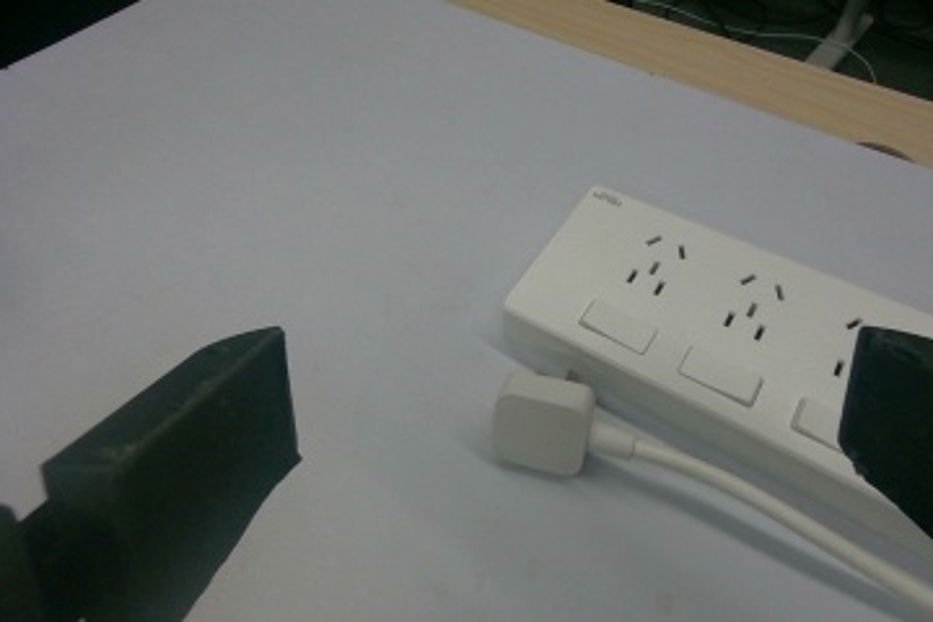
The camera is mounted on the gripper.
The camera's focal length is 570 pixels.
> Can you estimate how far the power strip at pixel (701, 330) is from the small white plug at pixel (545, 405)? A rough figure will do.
Around 3 in
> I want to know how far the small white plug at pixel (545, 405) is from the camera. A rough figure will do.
Around 8 in
